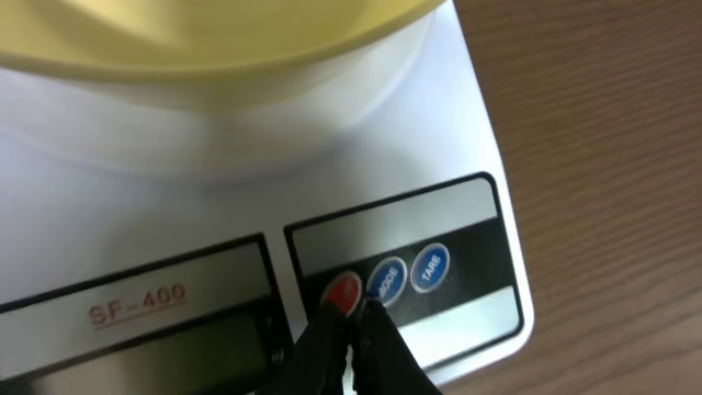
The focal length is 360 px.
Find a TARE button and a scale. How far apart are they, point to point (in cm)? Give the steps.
TARE button: pixel (430, 267), depth ~ 10.9 cm
Scale: pixel (167, 273), depth ~ 9.1 cm
Difference in the image plane ~ 7.2 cm
Depth difference = 10.9 - 9.1 = 1.8 cm
Straight-line distance = sqrt(difference in the image plane**2 + depth difference**2) = sqrt(7.2**2 + 1.8**2) = 7.4 cm
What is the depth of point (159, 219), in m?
0.091
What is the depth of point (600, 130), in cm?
15.3
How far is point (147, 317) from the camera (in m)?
0.090
